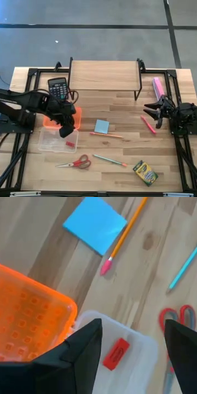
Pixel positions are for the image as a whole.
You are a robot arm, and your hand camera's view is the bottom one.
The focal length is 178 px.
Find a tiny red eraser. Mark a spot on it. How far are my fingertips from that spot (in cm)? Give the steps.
Where the fingertips would meet: pixel (136, 328), depth ≈ 11.0 cm
Tiny red eraser: pixel (116, 353), depth ≈ 27.8 cm
Ahead = object depth − fingertip depth = 27.8 − 11.0 = 16.8 cm
Right of the fingertips ≈ -1.6 cm
Down from the fingertips ≈ 6.9 cm
Straight-line distance = √(ahead² + right² + down²) = √(16.8² + (-1.6)² + 6.9²) = 18.2 cm
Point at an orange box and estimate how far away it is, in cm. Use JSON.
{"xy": [4, 317], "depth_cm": 23.8}
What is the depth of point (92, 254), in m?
0.288
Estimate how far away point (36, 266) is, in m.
0.259
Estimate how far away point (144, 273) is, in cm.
31.7
